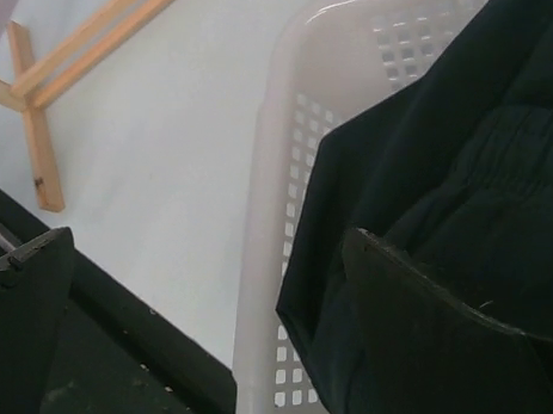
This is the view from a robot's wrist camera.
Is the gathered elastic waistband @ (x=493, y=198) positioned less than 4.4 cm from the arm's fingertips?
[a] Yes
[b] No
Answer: b
